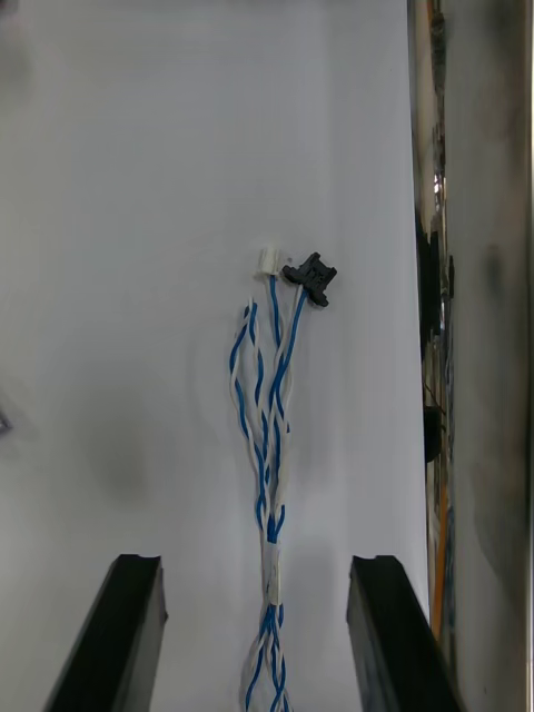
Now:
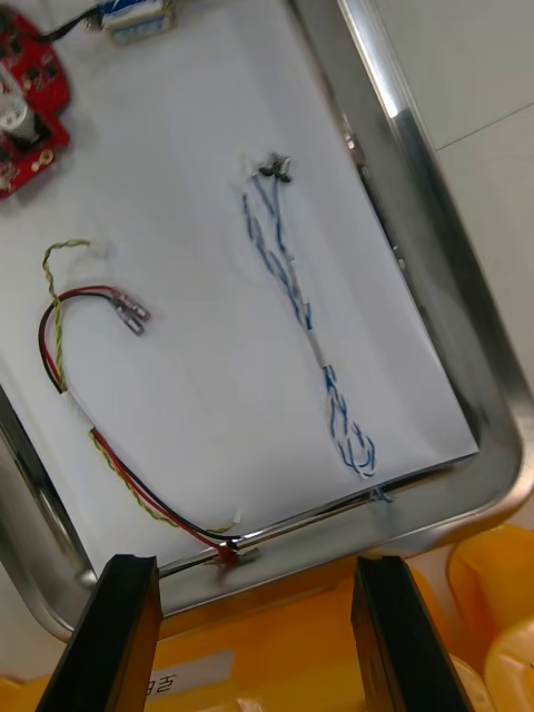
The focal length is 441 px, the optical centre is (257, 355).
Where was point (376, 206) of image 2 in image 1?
[431, 392]
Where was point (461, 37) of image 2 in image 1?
out of view
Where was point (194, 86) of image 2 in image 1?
[230, 95]
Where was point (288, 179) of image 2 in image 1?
[321, 301]
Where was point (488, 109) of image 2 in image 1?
out of view
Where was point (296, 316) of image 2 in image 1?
[256, 508]
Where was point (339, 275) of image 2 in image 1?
[344, 472]
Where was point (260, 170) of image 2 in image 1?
[285, 270]
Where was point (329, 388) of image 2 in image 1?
[265, 632]
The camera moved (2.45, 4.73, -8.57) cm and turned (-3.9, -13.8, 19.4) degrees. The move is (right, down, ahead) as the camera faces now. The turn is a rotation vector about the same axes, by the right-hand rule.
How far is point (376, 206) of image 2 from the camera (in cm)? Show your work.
Match in image 1: (431, 392)
Lens distortion: small
Without the rotation = (431, 392) rotated by (3.9, 13.8, -19.4) degrees = (565, 277)
Parallax in x = 565 - 376 = 189 px
Pixels from centre = 565 - 257 = 308 px
Depth = (focal length × move right - pixels from centre × move ahead) / parallax = (441 × 2.45 - 308 × (-8.57)) / 189 = (1080.45 - (-2639.56)) / 189 = 3720.01 / 189 = 19.7 cm
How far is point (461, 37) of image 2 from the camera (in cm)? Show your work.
Match in image 1: out of view, so can't triangulate
Depth by eye ≈ 18.4 cm
